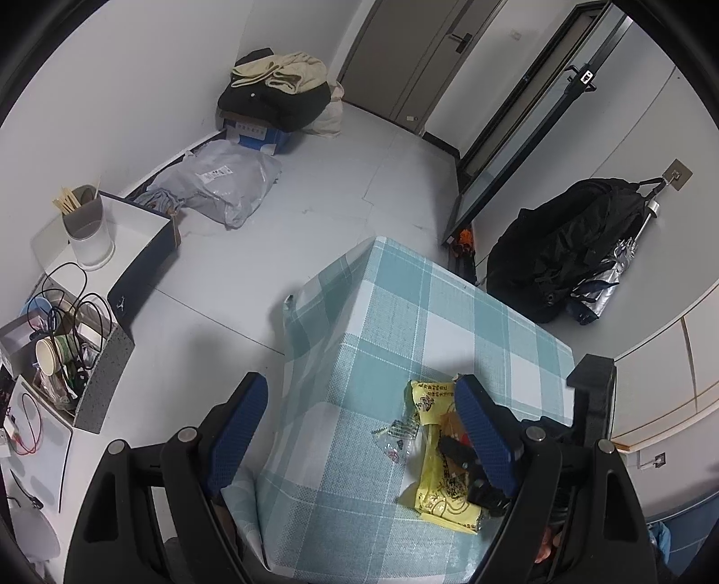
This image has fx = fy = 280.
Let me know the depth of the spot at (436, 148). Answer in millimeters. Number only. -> 1981
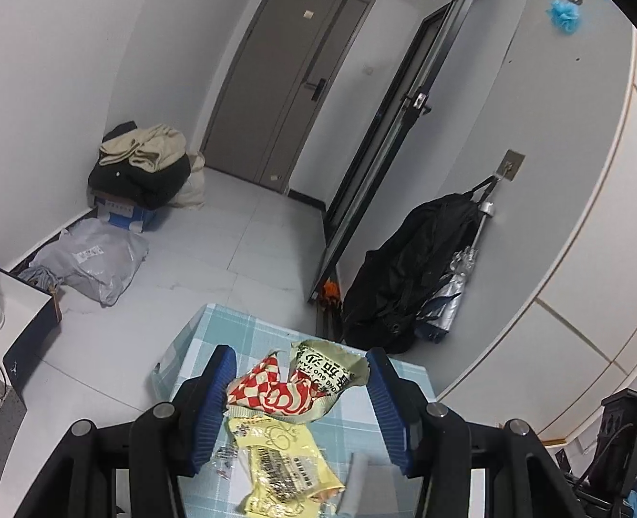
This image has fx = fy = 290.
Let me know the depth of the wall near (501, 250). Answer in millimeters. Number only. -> 539
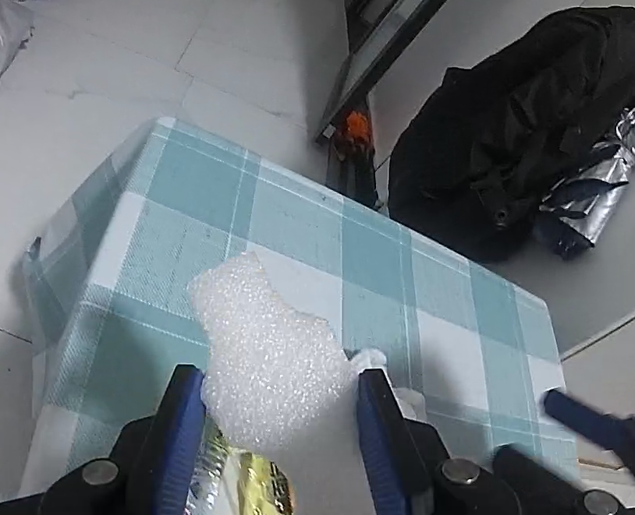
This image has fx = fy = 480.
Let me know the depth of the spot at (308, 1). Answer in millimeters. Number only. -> 1835
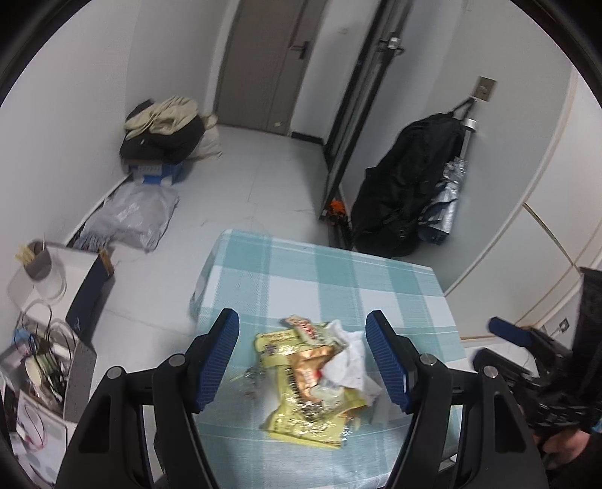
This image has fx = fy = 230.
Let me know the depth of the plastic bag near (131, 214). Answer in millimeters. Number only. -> 711
